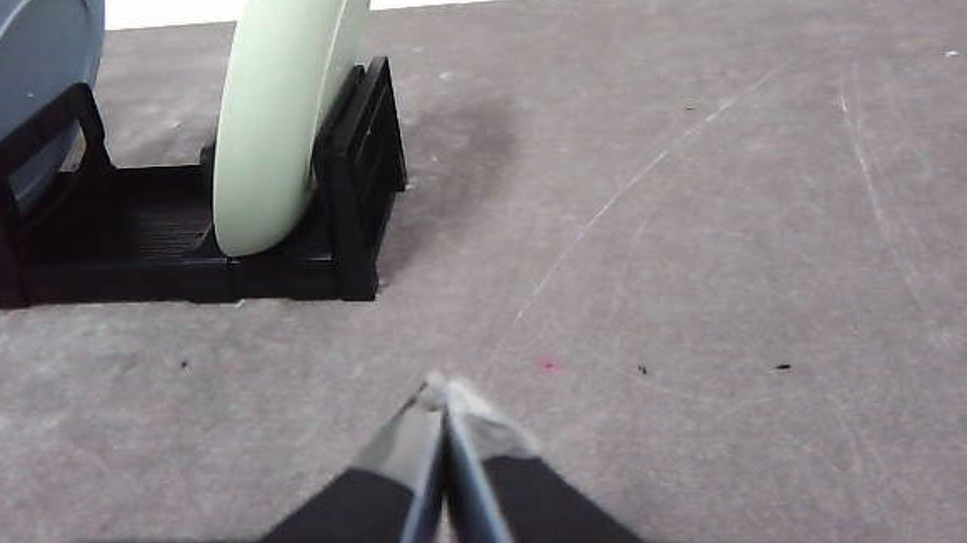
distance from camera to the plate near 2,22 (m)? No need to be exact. 0.32 m.
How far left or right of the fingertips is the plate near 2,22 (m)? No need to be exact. Left: 0.19 m.
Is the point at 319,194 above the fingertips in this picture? Yes.
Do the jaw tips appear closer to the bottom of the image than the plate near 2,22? Yes.
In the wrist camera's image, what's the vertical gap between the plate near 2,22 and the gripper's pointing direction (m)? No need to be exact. Up: 0.05 m.
